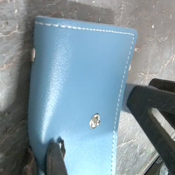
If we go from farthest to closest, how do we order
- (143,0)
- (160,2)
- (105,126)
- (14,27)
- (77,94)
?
(160,2) → (143,0) → (105,126) → (77,94) → (14,27)

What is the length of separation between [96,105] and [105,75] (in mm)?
16

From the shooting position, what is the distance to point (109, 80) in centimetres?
11.3

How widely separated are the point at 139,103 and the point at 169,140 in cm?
2.4

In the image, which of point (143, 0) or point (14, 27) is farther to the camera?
point (143, 0)

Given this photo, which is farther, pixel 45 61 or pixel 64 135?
pixel 64 135

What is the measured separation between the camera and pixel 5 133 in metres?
0.086

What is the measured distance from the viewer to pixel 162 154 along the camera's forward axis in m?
0.134

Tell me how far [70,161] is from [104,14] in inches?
3.35

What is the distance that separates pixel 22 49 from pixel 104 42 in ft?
0.137

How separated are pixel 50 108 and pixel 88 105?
0.085ft

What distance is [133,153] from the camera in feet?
0.879

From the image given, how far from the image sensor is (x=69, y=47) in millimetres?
81

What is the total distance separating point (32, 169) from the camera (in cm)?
7.9

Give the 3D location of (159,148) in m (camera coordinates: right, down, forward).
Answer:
(0.040, 0.032, 0.135)

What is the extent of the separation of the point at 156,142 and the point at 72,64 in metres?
0.078

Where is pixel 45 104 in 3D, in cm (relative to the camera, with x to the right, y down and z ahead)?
(-1.8, 0.6, 8.3)

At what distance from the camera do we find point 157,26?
0.723 ft

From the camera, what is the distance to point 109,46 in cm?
10.3

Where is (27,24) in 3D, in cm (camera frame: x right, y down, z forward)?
(-2.6, -2.6, 7.8)

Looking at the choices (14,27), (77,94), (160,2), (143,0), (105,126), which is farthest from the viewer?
(160,2)

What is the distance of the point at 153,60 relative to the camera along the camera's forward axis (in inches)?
9.50

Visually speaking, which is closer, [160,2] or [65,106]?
[65,106]
